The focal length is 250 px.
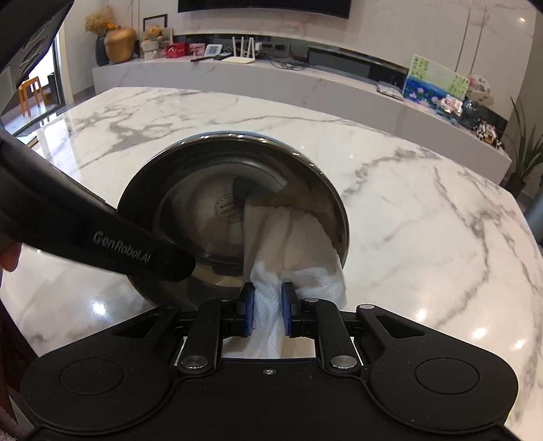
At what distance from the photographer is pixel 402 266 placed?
0.221 m

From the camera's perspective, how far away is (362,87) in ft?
3.851

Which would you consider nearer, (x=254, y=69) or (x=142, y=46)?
(x=254, y=69)

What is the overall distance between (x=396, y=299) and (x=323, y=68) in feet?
5.246

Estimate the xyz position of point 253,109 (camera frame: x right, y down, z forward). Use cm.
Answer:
(-3.3, -23.3, 45.9)

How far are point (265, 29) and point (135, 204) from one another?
1.717m

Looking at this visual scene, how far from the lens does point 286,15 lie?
1.159 m

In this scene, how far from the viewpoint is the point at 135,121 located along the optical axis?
39.9 centimetres

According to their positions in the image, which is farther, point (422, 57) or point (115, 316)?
point (422, 57)

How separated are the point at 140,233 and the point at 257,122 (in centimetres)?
37.6

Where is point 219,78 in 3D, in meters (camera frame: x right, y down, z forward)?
(-0.313, -0.929, 1.364)

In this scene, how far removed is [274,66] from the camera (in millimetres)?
1268

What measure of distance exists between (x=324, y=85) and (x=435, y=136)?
0.672 meters

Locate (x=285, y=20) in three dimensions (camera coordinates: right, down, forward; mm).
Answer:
(99, -1292, 1186)

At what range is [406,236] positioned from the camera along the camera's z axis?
25.1 centimetres

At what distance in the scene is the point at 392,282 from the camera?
0.208 m

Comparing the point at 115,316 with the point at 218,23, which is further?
the point at 218,23

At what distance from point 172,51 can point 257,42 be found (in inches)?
26.77

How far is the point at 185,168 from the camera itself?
0.120 meters

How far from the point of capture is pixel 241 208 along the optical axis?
14.4 cm

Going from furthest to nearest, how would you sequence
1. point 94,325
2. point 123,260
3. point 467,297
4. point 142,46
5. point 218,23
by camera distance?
point 142,46 > point 218,23 > point 467,297 > point 94,325 > point 123,260

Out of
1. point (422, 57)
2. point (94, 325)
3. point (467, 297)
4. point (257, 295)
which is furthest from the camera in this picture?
point (422, 57)

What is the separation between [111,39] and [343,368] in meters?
2.472
